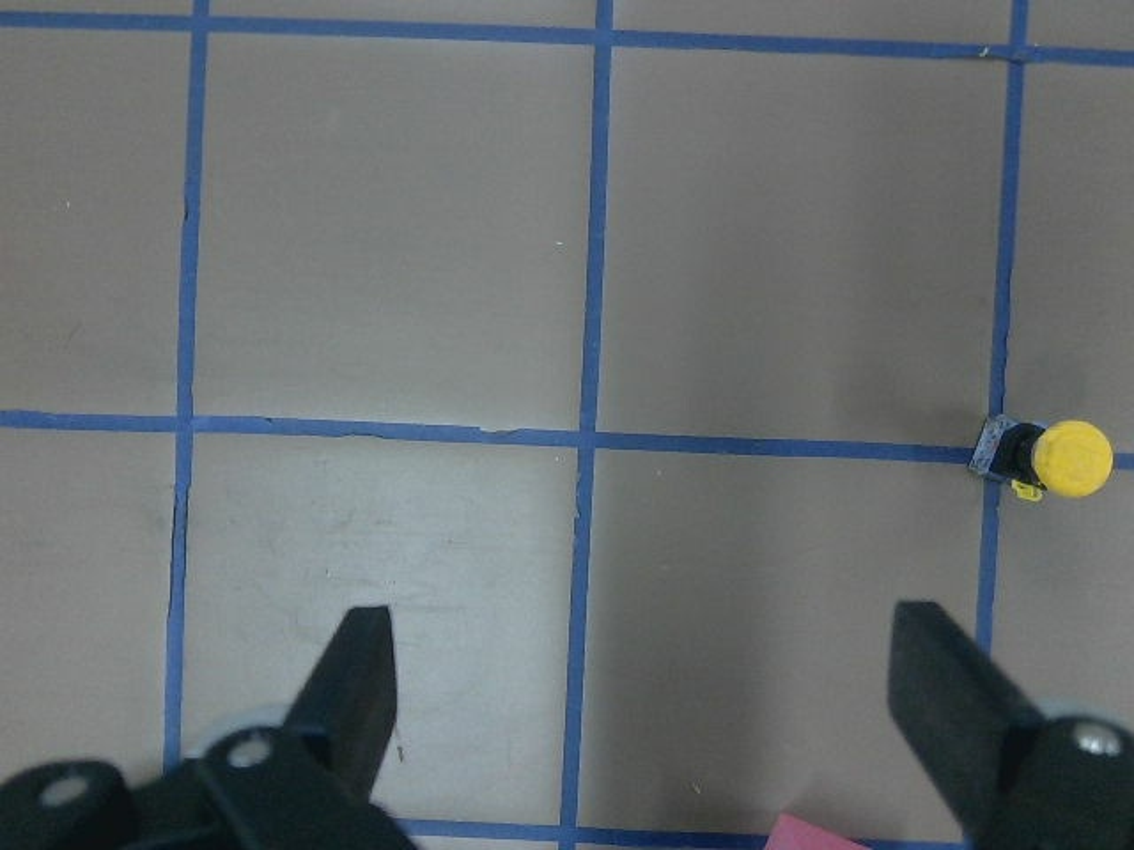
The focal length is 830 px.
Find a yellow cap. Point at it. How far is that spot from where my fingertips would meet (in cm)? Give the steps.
Where the fingertips would meet: pixel (641, 622), depth ≈ 15.9 cm
Yellow cap: pixel (1072, 455), depth ≈ 40.6 cm
Ahead = object depth - fingertip depth = 40.6 - 15.9 = 24.7 cm
Right of the fingertips ≈ 23.0 cm
Down from the fingertips ≈ -2.2 cm
Distance = √(ahead² + right² + down²) = √(24.7² + 23.0² + (-2.2)²) = 33.8 cm
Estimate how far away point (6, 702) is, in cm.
49.3
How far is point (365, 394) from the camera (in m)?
0.486
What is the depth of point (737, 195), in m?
0.482
